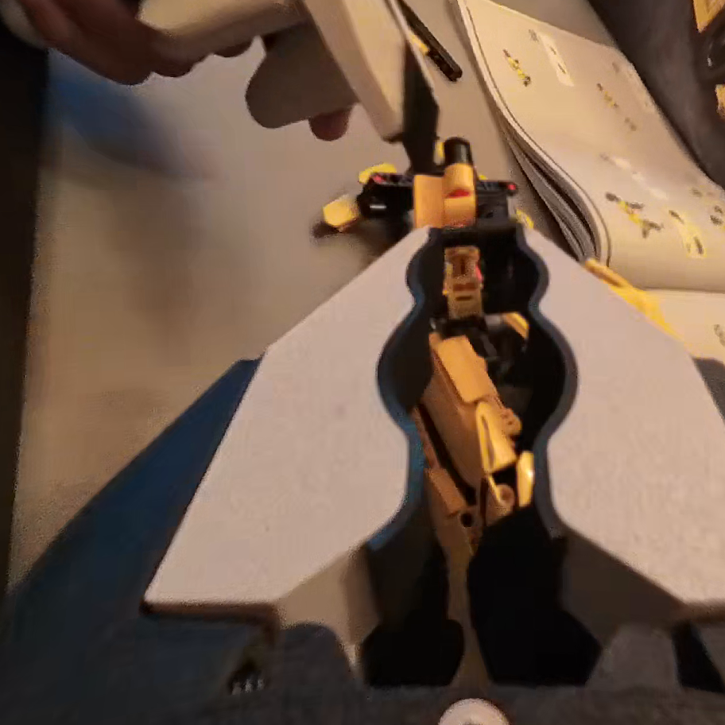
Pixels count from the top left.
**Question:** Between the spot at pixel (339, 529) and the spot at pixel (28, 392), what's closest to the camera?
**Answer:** the spot at pixel (339, 529)

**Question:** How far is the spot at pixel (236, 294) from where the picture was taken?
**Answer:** 24.8 cm

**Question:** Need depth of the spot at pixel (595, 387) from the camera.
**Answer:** 8.6 cm

